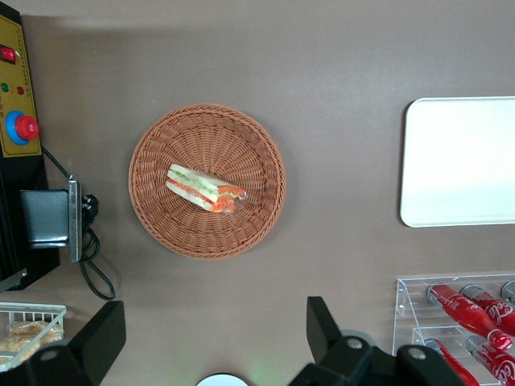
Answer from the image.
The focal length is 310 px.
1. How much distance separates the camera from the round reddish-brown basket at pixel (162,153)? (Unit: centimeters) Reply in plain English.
From the lens, the round reddish-brown basket at pixel (162,153) is about 60.4cm away.
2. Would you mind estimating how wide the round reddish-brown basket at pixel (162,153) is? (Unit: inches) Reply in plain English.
The physical width of the round reddish-brown basket at pixel (162,153) comes out to 11.5in.
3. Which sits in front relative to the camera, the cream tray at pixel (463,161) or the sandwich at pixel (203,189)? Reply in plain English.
Of the sandwich at pixel (203,189) and the cream tray at pixel (463,161), the one nearer the lens is the sandwich.
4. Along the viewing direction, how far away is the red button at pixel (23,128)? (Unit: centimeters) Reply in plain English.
The camera is separated from the red button at pixel (23,128) by 53.7cm.
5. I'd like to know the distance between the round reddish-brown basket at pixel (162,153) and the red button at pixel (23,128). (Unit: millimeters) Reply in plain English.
The straight-line distance between the round reddish-brown basket at pixel (162,153) and the red button at pixel (23,128) is 232mm.
